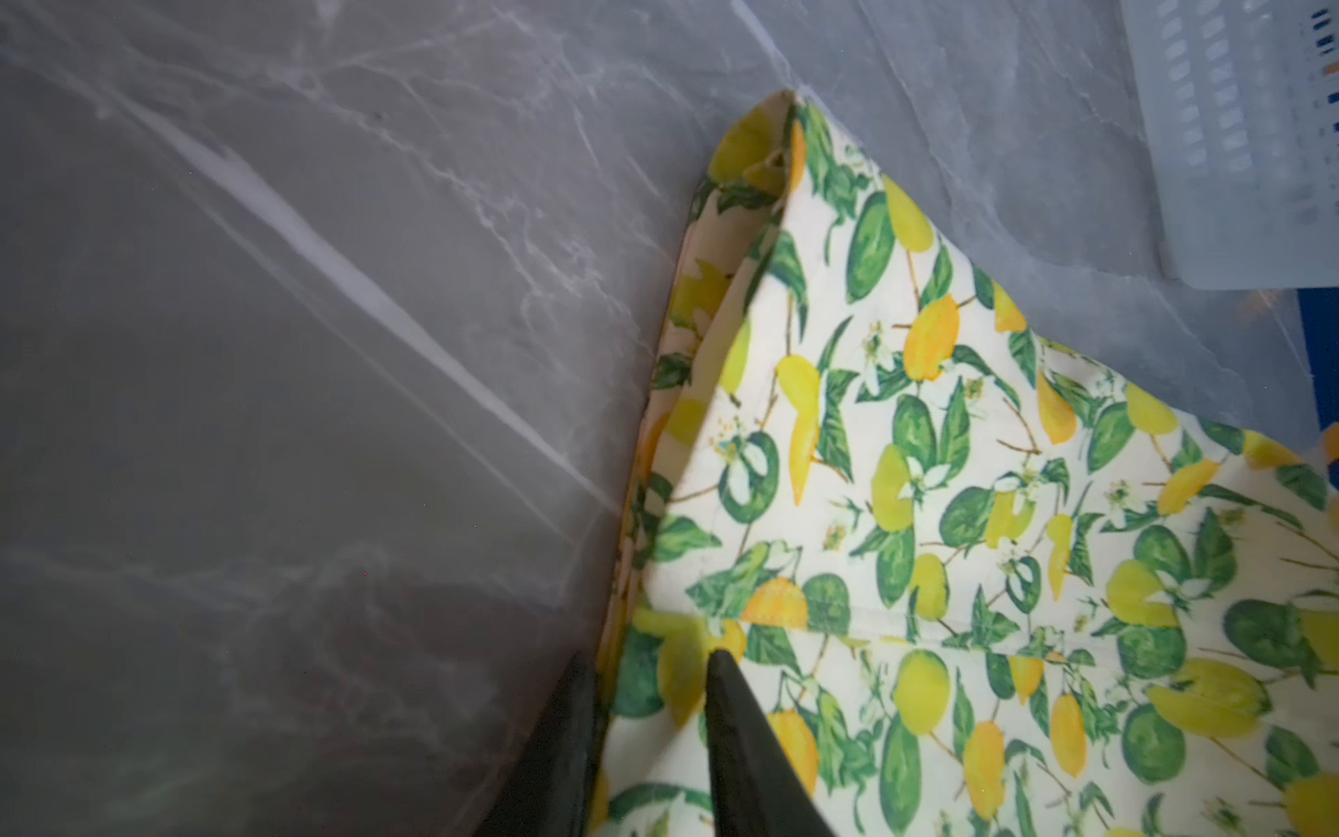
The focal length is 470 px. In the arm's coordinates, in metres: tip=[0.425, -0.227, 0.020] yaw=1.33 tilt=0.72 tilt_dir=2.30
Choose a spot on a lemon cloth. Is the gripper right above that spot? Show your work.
Lemon cloth: pixel (1006, 573)
Where the gripper would land: (649, 681)
Offset right in the image ~ 0.127 m
Offset up in the image ~ 0.007 m
Image right, in the arm's axes = (cos(yaw), sin(yaw)) = (cos(1.33), sin(1.33)) = (0.238, 0.971)
Image up, in the arm's axes = (-sin(yaw), cos(yaw)) = (-0.971, 0.238)
Move = offset right * image right + offset up * image up = 0.127 * (0.238, 0.971) + 0.007 * (-0.971, 0.238) = (0.023, 0.125) m
Goal = tip + move = (0.425, -0.227) + (0.023, 0.125) = (0.448, -0.102) m
Distance to move = sqrt(0.023**2 + 0.125**2) = 0.127 m
Lined up (within 0.02 m)? 0.127 >= 0.02, so no
